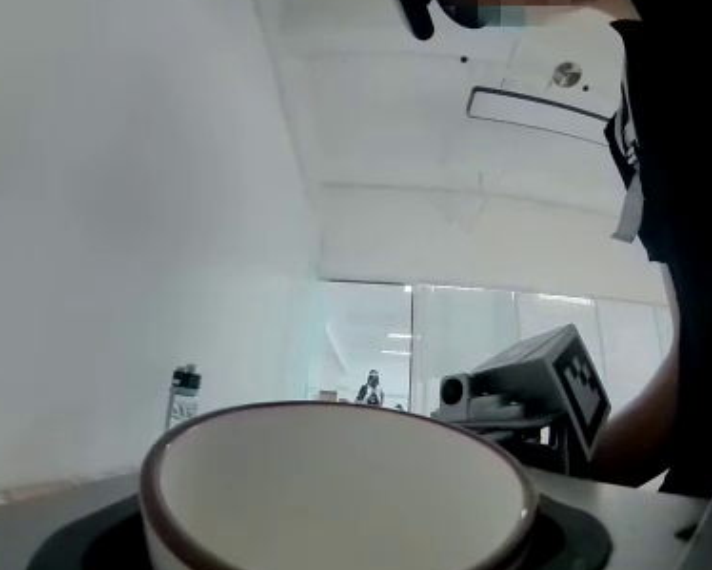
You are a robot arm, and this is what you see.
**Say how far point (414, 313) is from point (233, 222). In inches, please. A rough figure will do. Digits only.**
103

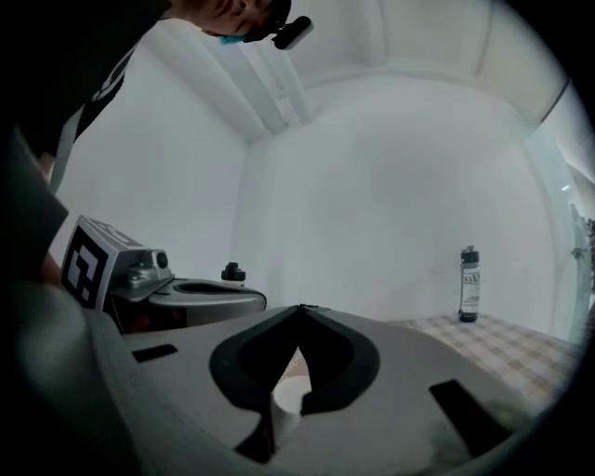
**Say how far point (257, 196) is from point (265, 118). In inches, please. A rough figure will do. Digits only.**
22

